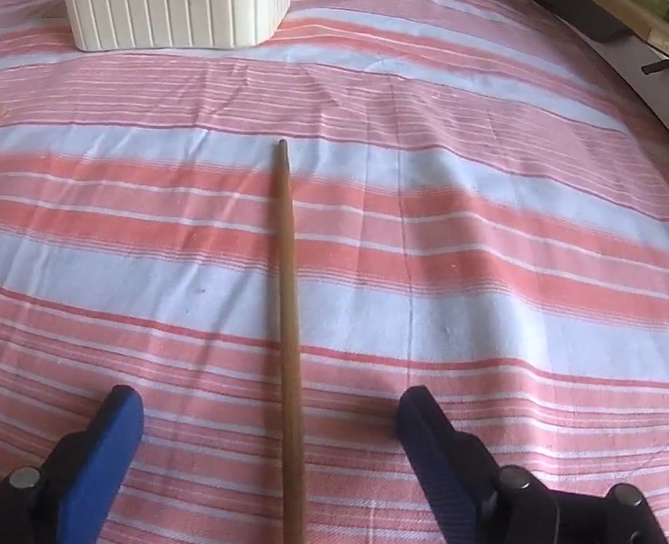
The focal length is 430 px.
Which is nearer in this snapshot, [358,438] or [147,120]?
[358,438]

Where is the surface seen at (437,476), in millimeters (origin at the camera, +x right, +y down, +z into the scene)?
(24, 45, 85)

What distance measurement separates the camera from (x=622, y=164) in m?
0.225

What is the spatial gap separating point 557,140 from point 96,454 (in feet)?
0.872

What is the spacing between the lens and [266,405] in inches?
4.53

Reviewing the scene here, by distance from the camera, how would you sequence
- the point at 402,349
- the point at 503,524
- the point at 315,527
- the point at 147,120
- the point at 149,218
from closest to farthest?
1. the point at 503,524
2. the point at 315,527
3. the point at 402,349
4. the point at 149,218
5. the point at 147,120

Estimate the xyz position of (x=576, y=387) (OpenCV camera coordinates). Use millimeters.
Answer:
(86, 39, 129)

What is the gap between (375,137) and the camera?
19.9cm

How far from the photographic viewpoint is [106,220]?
14.8 cm

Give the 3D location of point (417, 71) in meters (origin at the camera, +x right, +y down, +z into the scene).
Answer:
(0.057, -0.128, 0.252)

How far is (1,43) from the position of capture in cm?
26.3

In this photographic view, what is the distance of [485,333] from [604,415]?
5.7 centimetres

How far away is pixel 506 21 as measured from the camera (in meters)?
0.371

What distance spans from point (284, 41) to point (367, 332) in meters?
0.220

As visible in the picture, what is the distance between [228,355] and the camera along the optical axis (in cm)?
12.3

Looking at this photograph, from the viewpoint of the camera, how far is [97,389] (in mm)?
108

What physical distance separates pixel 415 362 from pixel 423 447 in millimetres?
39

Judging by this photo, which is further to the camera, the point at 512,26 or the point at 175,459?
the point at 512,26

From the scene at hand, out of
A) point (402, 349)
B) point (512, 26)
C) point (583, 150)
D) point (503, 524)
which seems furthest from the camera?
point (512, 26)

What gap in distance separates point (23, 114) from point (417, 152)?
0.734 ft

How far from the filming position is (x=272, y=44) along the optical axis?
0.841 feet

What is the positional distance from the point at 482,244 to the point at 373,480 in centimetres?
9.6

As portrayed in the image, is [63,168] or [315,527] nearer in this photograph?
[315,527]
